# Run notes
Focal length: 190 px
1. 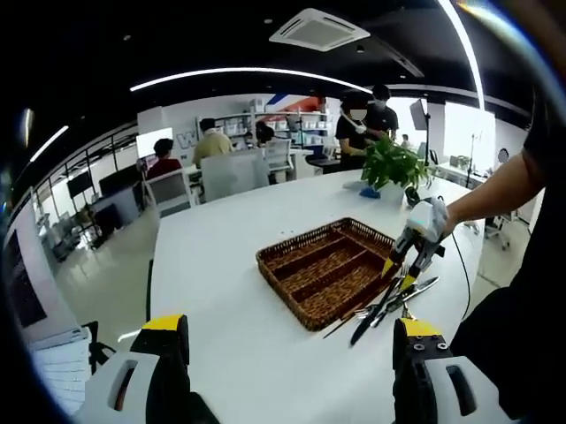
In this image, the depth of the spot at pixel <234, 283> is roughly 0.434 metres.
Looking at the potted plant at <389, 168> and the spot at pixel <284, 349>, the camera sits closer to the spot at pixel <284, 349>.
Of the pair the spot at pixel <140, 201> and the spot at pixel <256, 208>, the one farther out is the spot at pixel <140, 201>.
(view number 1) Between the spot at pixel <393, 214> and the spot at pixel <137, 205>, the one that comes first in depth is the spot at pixel <393, 214>.
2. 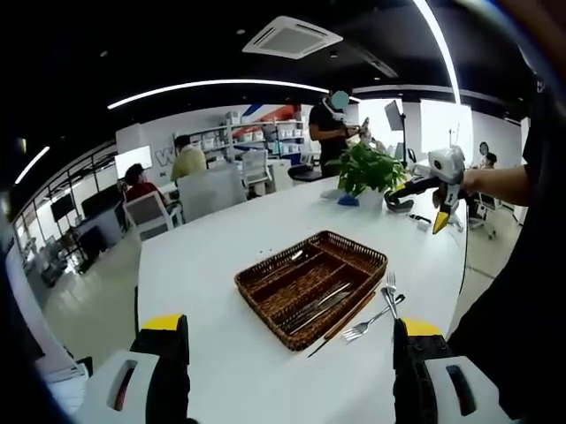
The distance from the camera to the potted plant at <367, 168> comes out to 0.756 metres.
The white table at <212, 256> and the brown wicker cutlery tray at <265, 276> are 0.253 metres apart.
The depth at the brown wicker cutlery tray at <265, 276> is 0.513 metres.
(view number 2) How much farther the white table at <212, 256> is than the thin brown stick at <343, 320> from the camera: 0.273 metres.
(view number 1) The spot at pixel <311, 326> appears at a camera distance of 0.313 metres.
